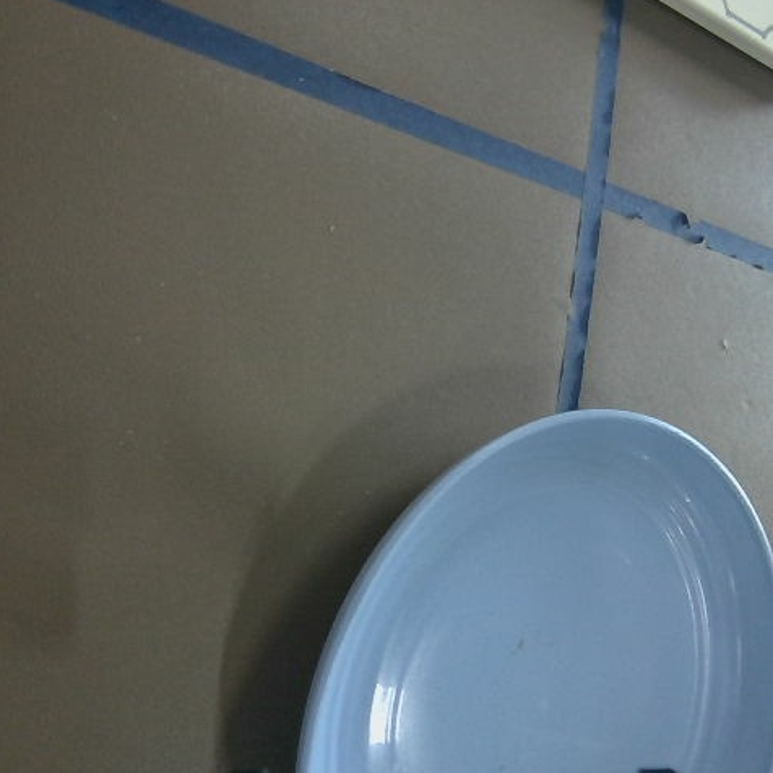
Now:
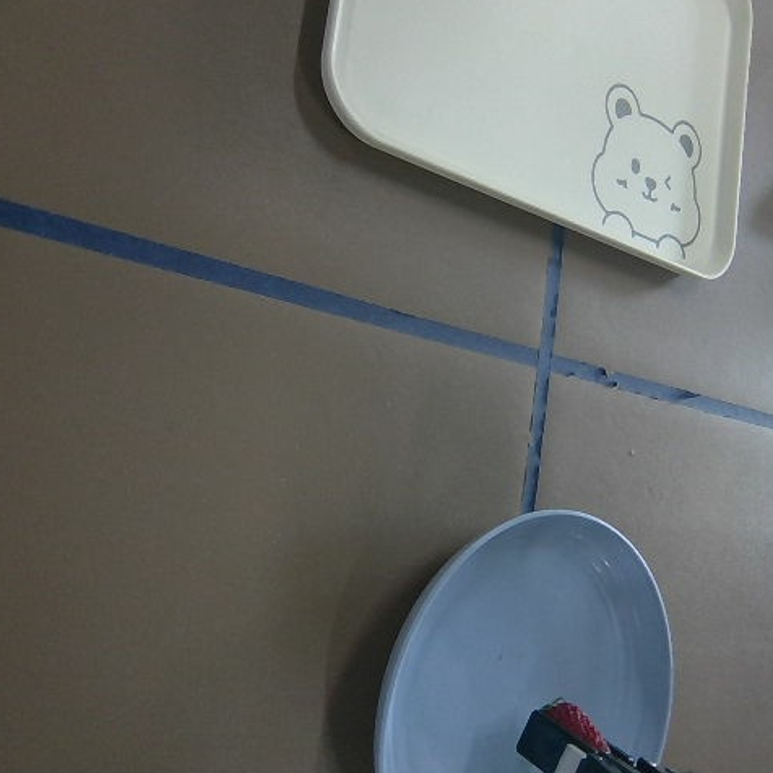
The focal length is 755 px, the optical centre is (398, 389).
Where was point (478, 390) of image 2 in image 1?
[486, 224]
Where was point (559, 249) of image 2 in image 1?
[617, 20]
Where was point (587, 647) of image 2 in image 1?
[656, 628]
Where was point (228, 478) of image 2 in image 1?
[28, 325]
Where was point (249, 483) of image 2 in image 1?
[70, 336]
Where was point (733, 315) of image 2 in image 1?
out of view
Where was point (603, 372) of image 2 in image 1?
[683, 219]
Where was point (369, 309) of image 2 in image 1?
[297, 67]
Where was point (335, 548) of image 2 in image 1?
[237, 458]
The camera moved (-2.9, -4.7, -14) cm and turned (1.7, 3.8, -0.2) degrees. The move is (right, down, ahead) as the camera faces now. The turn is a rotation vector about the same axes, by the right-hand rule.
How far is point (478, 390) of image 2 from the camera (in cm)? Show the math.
Same point in image 1: (486, 224)
Lens distortion: small
With the camera's turn undone = (486, 224) rotated by (-1.7, -3.8, 0.2) degrees = (436, 248)
Parallax in y = 248 − 390 = -142 px
Pixels from centre = 248 − 389 = -141 px
Depth = (focal length × move down − pixels from centre × move ahead) ÷ parallax = (755 × (-4.7) − (-141) × (-14)) ÷ (-142) = (-3548.5 − 1974) ÷ (-142) = -5522.5 ÷ (-142) = 38.9 cm
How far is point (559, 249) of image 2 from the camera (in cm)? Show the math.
Same point in image 1: (617, 20)
Lens distortion: small
With the camera's turn undone = (617, 20) rotated by (-1.7, -3.8, 0.2) degrees = (562, 54)
Parallax in y = 54 − 249 = -195 px
Pixels from centre = 54 − 389 = -335 px
Depth = (focal length × move down − pixels from centre × move ahead) ÷ parallax = (755 × (-4.7) − (-335) × (-14)) ÷ (-195) = (-3548.5 − 4690) ÷ (-195) = -8238.5 ÷ (-195) = 42.2 cm
